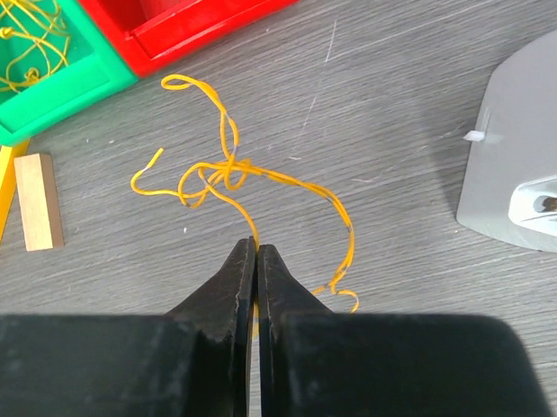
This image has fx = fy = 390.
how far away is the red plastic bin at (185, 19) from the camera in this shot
23.4 centimetres

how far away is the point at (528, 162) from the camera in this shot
17.9 centimetres

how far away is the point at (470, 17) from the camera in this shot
24.5 centimetres

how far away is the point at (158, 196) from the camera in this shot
28.9 centimetres

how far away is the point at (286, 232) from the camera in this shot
27.1 centimetres

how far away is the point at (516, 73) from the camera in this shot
21.3 centimetres

